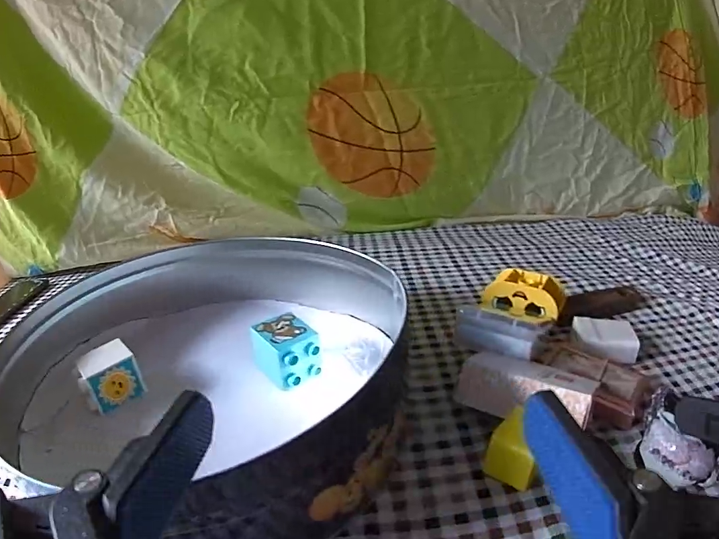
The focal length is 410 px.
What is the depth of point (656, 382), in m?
0.230
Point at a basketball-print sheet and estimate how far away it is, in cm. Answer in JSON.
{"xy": [152, 33], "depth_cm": 36.8}
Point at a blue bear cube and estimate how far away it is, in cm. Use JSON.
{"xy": [286, 348], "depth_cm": 24.0}
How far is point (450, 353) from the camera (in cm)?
29.1
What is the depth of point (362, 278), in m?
0.299
